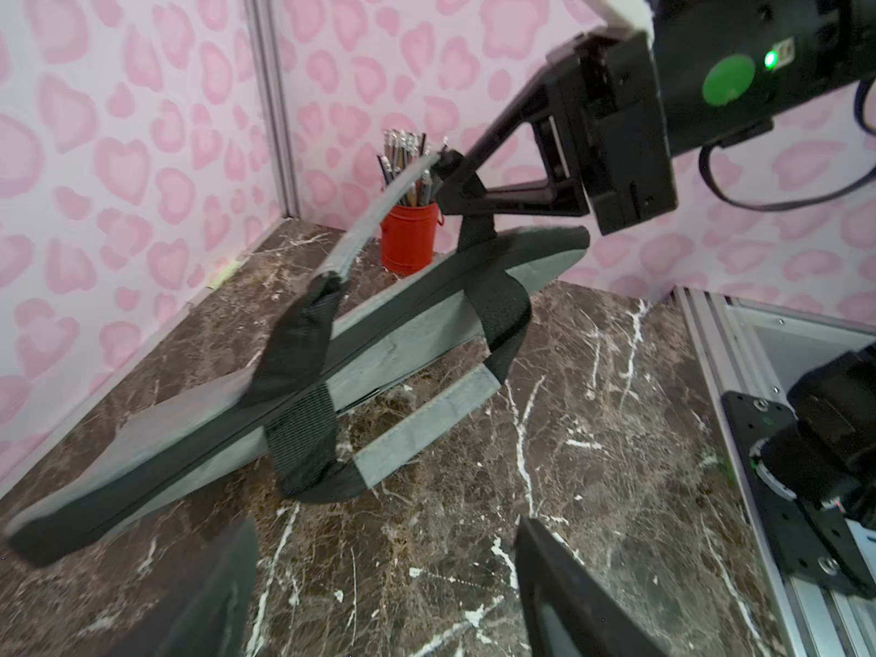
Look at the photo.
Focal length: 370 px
How far left or right should I steer the arm to line up with the grey laptop bag located at (212,432)?
1) left 8.4 cm 2) right 8.4 cm
1
Along the approach direction, how far must the gripper still advance to reach the grey laptop bag located at (212,432)?
1) 7.6 cm 2) 3.7 cm
1
